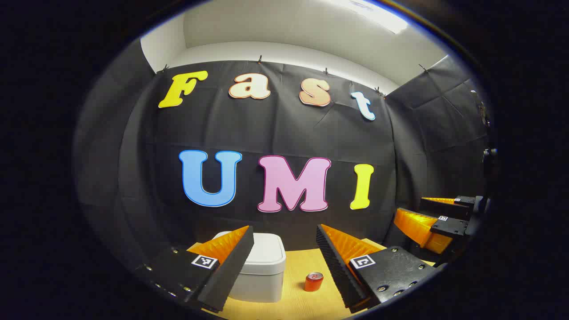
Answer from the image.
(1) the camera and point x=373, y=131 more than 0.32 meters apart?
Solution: yes
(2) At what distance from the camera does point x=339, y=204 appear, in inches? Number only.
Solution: 28.1
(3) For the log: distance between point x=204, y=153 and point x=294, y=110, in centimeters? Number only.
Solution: 54.1
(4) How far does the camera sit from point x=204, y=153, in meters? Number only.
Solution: 0.628
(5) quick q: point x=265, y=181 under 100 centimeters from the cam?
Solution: yes
